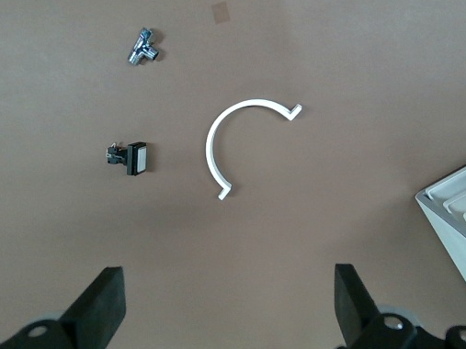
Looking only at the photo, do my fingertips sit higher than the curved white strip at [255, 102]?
no
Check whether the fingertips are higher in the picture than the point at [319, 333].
yes
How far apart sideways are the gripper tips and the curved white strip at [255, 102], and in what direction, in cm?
right by 1.3 centimeters
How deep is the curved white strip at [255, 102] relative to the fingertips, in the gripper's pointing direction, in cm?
41.1 centimeters
